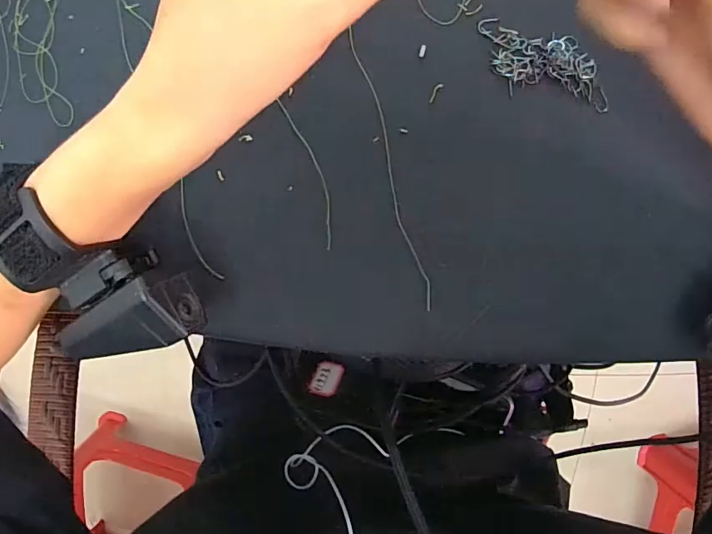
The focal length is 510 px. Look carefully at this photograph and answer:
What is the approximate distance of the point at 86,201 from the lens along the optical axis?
0.146m

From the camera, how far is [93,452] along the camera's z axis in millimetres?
897

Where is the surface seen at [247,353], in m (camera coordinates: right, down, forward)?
(-0.096, 0.079, 0.448)

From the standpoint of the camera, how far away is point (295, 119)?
0.223 m

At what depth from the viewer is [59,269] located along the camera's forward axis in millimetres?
162

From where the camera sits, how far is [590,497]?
1000 millimetres

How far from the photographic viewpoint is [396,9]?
0.719 ft

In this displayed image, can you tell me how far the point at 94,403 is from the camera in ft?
3.400

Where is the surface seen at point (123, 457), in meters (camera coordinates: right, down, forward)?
(-0.462, 0.406, 0.912)

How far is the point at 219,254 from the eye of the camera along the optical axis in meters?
0.227

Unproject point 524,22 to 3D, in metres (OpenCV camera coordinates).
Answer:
(0.084, -0.116, 0.217)

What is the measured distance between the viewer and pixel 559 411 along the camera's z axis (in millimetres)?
521
